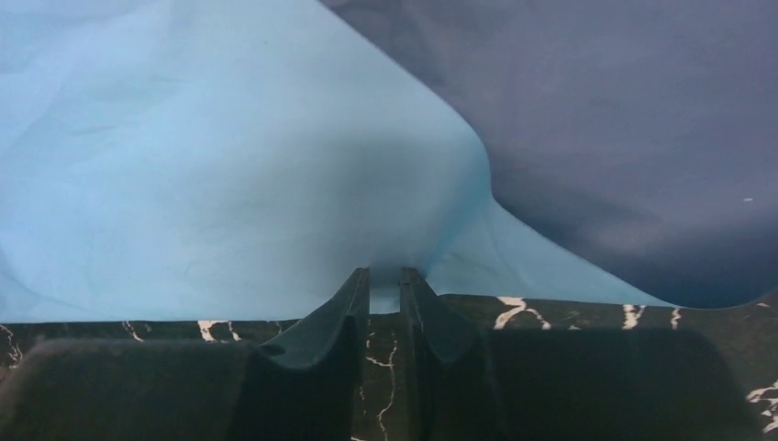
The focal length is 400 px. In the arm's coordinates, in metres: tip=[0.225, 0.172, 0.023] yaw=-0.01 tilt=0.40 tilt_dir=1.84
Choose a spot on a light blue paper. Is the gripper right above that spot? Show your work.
Light blue paper: pixel (236, 163)
Where the gripper would land: (371, 262)
Gap right in the picture ~ -0.046 m
Gap up in the picture ~ 0.040 m
Picture right, in the arm's axes = (cos(yaw), sin(yaw)) = (cos(-0.01), sin(-0.01)) = (1.000, -0.010)
Picture up, in the arm's axes = (-sin(yaw), cos(yaw)) = (0.010, 1.000)
Move = gap right * picture right + gap up * picture up = -0.046 * (1.000, -0.010) + 0.040 * (0.010, 1.000) = (-0.046, 0.040) m
New position = tip + move = (0.225, 0.172) + (-0.046, 0.040) = (0.179, 0.212) m
Distance to move = sqrt((-0.046)**2 + 0.040**2) = 0.061 m
Lined up (within 0.02 m)? 0.061 >= 0.02, so no
